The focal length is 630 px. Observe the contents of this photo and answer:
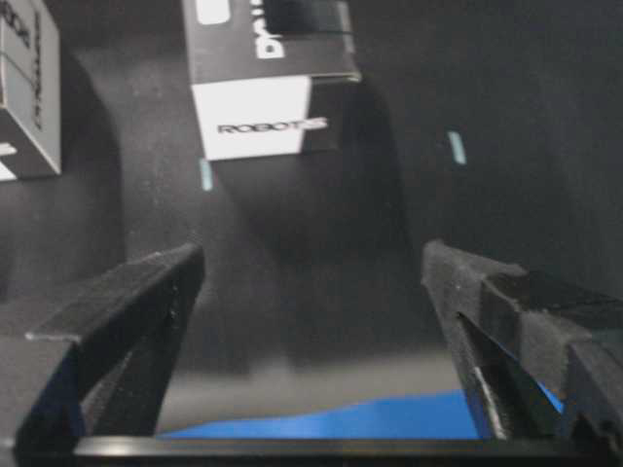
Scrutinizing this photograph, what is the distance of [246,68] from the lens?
0.598ft

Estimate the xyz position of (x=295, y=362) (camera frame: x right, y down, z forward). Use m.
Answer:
(-0.004, 0.041, 0.215)

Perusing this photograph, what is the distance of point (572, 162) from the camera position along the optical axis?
24.5 cm

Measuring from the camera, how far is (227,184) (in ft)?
0.757

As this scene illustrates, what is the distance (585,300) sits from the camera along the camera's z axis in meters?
0.103

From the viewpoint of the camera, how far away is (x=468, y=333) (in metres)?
0.134

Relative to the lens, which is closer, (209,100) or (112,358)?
(112,358)

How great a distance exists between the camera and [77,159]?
22.8 cm

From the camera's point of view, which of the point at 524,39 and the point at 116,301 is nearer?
the point at 116,301

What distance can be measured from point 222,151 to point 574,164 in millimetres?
135

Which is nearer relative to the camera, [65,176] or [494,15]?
[65,176]

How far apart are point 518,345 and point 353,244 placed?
13.0 cm

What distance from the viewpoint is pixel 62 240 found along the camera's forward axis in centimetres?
21.9

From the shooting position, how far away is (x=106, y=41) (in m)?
0.243

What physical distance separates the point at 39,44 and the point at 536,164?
0.185 m

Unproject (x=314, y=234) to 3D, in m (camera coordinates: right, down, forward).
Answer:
(0.003, -0.003, 0.228)

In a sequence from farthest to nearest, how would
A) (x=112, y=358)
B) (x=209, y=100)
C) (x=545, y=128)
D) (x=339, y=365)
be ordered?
(x=545, y=128) > (x=339, y=365) > (x=209, y=100) > (x=112, y=358)

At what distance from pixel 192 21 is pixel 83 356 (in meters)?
0.128

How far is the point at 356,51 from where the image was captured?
251 mm

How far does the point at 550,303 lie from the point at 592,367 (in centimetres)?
2.2

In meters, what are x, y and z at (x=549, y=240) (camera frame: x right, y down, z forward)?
(0.090, -0.001, 0.236)

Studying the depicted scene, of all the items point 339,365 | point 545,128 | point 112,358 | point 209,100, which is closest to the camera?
point 112,358

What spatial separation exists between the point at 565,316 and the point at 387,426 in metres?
0.129
